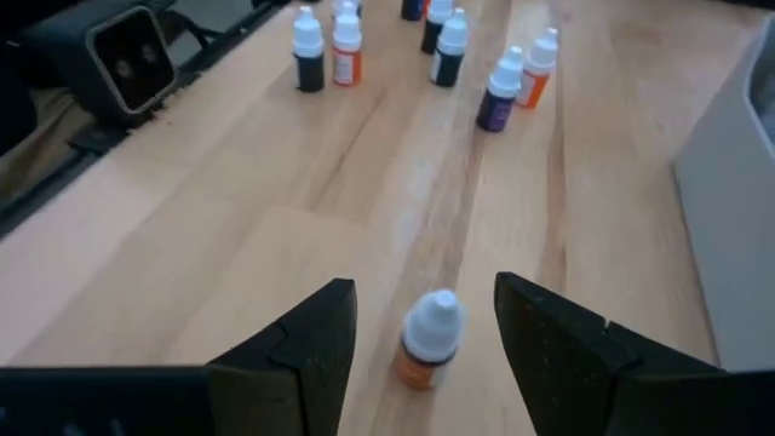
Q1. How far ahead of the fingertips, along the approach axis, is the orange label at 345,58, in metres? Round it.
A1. Roughly 0.17 metres

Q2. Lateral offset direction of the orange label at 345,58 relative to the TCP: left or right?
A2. Left

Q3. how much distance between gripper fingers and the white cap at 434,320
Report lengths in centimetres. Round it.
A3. Roughly 1 centimetre

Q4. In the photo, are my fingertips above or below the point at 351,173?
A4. Below

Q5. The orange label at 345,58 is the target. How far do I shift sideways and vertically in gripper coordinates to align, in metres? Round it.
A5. 0.04 metres to the left, 0.06 metres up

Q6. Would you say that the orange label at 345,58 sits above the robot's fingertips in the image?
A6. Yes

